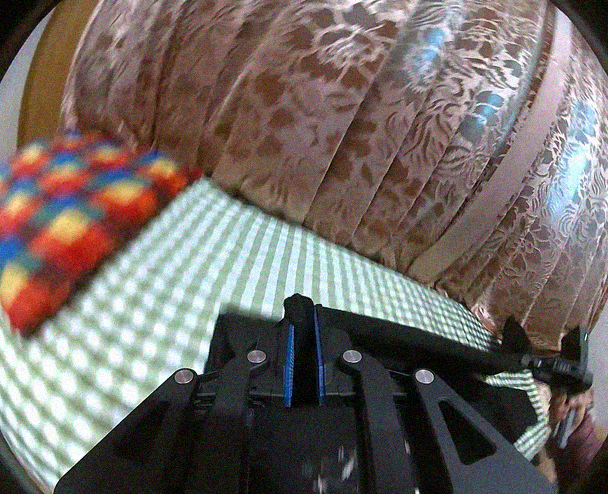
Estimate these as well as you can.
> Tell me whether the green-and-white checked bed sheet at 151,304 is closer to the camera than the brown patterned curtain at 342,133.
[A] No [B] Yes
[B]
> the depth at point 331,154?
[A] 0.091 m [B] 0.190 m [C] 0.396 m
[C]
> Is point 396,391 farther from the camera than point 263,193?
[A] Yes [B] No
[B]
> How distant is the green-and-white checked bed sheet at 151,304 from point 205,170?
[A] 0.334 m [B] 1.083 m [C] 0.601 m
[A]
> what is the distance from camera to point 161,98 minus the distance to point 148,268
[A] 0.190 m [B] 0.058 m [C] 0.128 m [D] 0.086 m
[D]
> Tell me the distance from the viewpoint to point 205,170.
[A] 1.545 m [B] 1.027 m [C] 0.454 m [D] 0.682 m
[C]
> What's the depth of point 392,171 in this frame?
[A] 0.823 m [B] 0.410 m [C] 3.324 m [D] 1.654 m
[B]
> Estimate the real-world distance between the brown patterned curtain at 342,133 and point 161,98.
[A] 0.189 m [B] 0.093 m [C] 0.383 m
[C]
